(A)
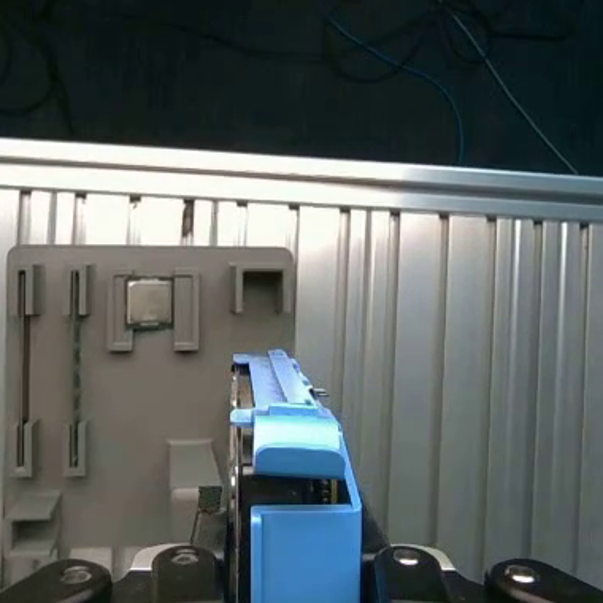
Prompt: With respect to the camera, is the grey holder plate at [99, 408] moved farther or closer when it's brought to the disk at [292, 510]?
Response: Closer.

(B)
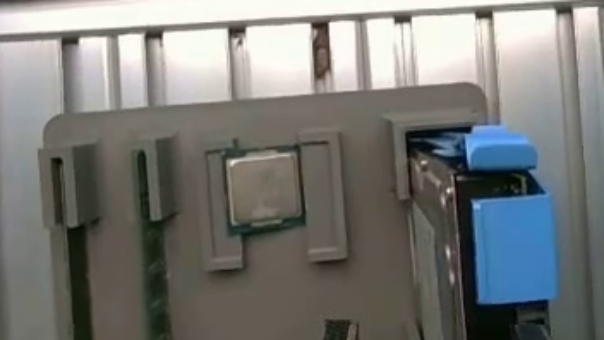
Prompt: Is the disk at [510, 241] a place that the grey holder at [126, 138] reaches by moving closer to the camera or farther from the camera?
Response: Closer.

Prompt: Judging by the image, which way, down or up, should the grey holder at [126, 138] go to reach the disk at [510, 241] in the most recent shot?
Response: Down.

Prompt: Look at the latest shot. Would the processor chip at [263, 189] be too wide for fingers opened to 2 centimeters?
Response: Yes.

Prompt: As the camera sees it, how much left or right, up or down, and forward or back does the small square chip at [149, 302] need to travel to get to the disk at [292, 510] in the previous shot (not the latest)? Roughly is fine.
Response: 8 centimeters to the right, then 2 centimeters down, then 34 centimeters back.

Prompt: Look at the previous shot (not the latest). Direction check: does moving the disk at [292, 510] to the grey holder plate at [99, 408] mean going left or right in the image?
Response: Left.

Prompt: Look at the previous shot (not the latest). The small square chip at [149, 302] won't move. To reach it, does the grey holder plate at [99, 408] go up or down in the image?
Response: Up.

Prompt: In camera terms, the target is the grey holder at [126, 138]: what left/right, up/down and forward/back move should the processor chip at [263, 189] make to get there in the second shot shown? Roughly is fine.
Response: 7 centimeters to the left, then 2 centimeters up, then 1 centimeter forward.

